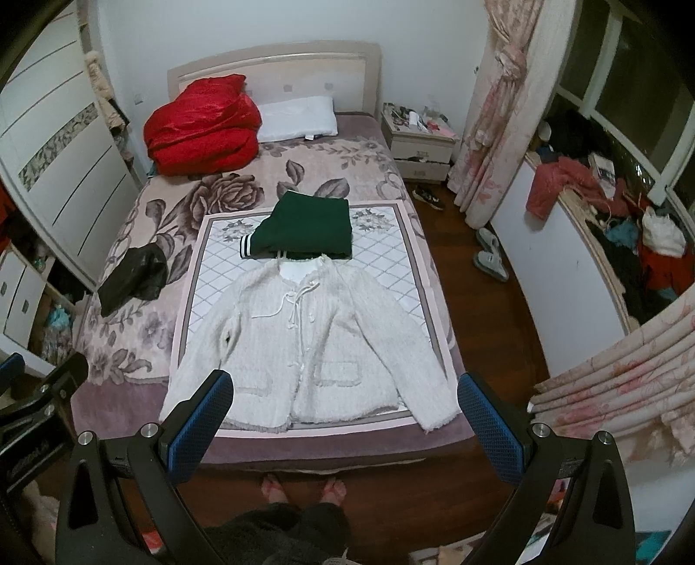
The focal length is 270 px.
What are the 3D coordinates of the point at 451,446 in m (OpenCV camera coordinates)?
(0.286, 0.424, 0.608)

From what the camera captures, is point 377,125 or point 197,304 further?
point 377,125

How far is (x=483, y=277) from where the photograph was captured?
4.670 ft

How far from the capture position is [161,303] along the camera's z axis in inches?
30.36

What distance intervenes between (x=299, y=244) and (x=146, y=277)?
23.67 inches

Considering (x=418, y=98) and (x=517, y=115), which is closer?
(x=517, y=115)

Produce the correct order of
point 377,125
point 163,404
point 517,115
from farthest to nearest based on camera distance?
point 377,125 > point 517,115 > point 163,404

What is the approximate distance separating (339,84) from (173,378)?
1.75 m

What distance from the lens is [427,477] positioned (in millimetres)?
885

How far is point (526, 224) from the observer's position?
1.22 meters

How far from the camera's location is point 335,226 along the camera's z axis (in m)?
0.88

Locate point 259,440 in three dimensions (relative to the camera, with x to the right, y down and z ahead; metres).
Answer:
(-0.224, 0.374, 0.576)

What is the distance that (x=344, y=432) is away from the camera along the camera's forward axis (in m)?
0.61

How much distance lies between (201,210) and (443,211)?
1.47m

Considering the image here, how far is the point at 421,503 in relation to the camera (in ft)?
2.69

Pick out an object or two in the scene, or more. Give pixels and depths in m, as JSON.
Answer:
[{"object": "quilted mat", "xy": [382, 257], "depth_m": 0.902}, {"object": "white fuzzy jacket", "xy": [304, 343], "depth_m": 0.736}, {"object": "folded dark green garment", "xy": [304, 230], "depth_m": 0.861}, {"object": "black garment", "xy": [135, 274], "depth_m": 0.750}]

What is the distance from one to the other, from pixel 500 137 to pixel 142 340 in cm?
188.0

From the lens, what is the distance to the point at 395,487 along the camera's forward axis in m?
0.86
